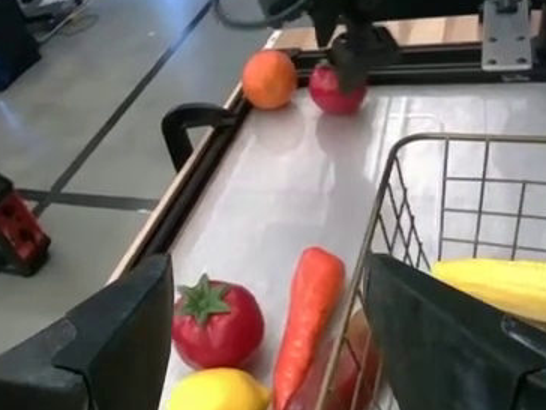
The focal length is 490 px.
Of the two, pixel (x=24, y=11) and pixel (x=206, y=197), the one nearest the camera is pixel (x=206, y=197).
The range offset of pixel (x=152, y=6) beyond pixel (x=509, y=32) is 300 centimetres.
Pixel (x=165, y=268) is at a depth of 10 centimetres.
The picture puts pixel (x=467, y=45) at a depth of 64 centimetres.
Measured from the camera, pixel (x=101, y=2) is 396 centimetres away.
